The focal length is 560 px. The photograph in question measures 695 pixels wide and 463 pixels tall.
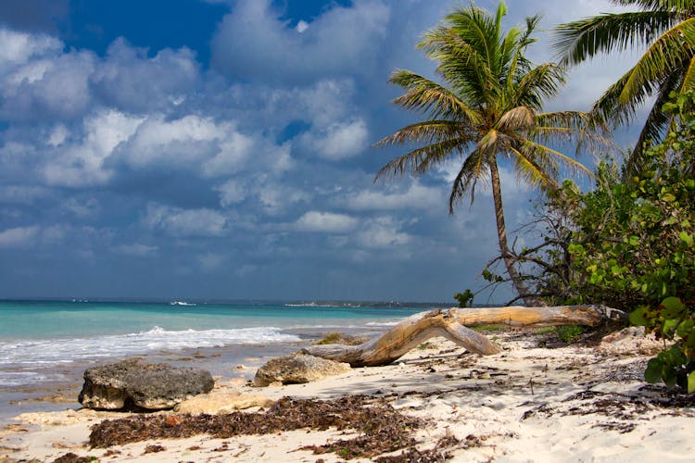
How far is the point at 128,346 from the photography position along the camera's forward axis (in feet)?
55.5

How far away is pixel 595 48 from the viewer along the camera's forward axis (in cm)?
1329

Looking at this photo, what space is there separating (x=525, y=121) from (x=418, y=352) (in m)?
7.16

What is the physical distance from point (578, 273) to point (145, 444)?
815 centimetres

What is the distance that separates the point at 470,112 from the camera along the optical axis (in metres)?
16.2

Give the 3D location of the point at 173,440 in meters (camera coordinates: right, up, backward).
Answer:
(-1.64, -1.97, -5.26)

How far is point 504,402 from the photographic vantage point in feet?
16.8

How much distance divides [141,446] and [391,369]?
467 centimetres

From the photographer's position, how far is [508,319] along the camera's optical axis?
9.17m

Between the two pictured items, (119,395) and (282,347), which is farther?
(282,347)

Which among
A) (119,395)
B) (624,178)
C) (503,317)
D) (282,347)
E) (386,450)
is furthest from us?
(282,347)

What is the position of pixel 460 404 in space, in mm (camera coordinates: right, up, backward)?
(1035, -1588, -5117)

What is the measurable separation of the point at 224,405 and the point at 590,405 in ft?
13.0

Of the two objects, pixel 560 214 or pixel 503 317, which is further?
pixel 560 214

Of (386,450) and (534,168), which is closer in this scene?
(386,450)

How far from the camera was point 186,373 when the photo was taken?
8.05 metres

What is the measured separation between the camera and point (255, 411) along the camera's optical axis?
617 centimetres

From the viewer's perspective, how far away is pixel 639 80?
11625mm

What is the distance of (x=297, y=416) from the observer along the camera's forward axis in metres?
5.48

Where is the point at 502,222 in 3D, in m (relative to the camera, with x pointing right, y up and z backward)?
(4.67, 0.26, -16.75)

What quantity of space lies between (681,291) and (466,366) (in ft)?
10.8

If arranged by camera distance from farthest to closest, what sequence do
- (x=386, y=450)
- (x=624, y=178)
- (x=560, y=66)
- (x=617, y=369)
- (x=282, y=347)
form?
1. (x=282, y=347)
2. (x=560, y=66)
3. (x=624, y=178)
4. (x=617, y=369)
5. (x=386, y=450)

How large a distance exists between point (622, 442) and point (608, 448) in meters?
0.12
